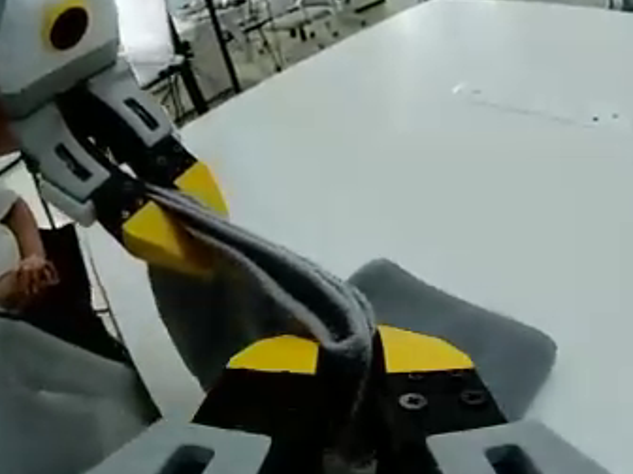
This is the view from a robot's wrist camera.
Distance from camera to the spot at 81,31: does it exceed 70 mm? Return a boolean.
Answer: True
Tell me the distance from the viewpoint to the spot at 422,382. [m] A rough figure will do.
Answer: Its depth is about 0.08 m.
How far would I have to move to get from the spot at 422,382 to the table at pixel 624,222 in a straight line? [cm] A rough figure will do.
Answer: It comes to 36 cm.
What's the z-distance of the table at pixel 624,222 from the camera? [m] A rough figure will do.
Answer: Its depth is about 0.31 m.
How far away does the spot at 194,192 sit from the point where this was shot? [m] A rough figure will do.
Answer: Maybe 0.19 m.
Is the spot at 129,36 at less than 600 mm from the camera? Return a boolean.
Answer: False
